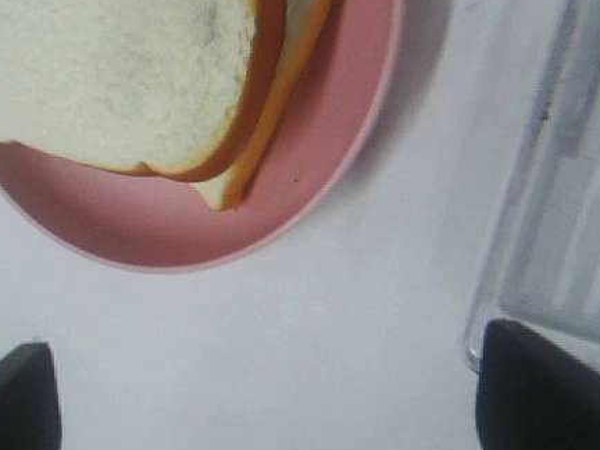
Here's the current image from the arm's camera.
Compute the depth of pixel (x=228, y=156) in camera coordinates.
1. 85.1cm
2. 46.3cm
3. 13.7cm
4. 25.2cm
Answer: 4
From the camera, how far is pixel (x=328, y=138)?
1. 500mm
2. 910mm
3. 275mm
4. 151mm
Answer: 3
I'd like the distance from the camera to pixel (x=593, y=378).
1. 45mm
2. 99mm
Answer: 2
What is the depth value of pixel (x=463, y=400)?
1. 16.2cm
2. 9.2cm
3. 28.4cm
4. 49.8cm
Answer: 3
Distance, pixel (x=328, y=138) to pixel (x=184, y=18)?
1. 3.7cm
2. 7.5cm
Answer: 2
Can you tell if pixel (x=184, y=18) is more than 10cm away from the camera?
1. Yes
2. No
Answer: 1
